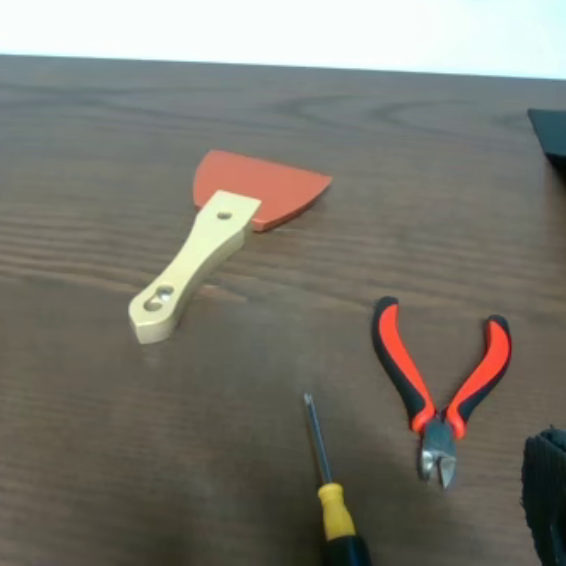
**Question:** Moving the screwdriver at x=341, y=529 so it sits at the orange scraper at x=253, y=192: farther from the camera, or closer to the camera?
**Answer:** Farther

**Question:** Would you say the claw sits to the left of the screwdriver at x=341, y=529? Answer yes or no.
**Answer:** Yes

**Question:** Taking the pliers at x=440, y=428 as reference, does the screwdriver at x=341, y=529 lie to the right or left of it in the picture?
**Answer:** Left

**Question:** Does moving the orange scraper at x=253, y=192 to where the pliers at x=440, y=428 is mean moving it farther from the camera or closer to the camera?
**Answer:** Closer

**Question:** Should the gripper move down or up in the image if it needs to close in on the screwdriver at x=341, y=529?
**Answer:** Down

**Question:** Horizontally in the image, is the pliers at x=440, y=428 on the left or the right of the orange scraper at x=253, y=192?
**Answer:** Right

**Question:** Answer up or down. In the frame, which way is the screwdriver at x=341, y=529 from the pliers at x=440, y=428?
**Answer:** Down

